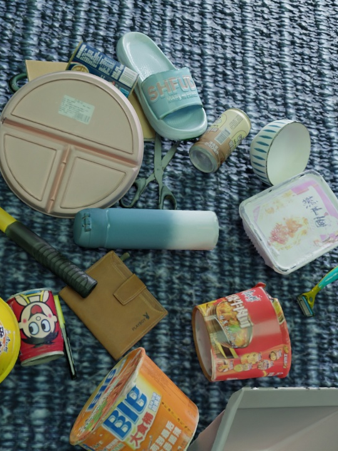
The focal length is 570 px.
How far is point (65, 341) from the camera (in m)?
0.82
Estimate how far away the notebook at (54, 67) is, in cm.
96.4
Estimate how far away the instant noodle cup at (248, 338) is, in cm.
82.8
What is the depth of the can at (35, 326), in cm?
79.5
